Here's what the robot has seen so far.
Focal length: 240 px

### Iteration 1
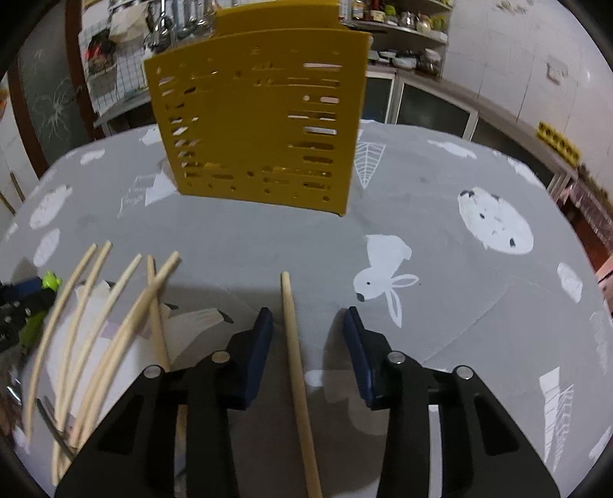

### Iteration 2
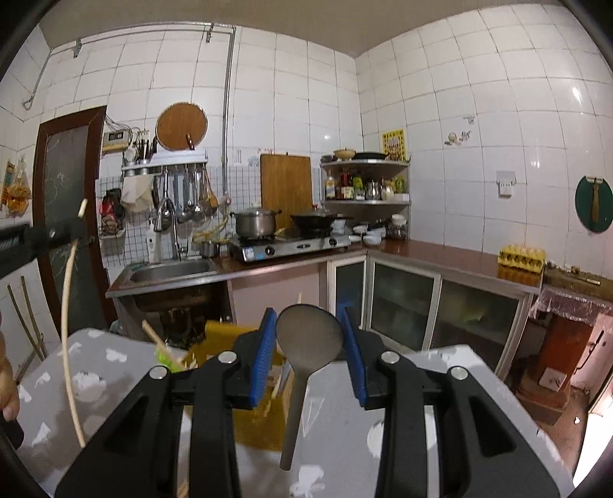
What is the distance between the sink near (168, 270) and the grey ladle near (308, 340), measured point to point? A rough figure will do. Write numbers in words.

one hundred twenty-seven centimetres

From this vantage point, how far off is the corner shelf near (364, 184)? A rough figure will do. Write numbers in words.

one hundred ninety-four centimetres

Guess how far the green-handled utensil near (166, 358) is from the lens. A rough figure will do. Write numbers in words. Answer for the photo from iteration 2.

twenty-two centimetres

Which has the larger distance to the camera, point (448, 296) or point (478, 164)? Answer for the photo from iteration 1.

point (478, 164)

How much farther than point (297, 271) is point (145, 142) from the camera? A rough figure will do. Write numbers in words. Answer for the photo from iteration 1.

twelve centimetres

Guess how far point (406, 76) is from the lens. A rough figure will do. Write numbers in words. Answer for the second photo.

one hundred fifty-two centimetres

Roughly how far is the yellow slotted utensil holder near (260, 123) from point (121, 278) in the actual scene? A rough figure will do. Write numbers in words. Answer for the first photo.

fifteen centimetres

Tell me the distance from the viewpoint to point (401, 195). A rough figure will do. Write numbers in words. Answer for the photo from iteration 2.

one hundred seventy-eight centimetres

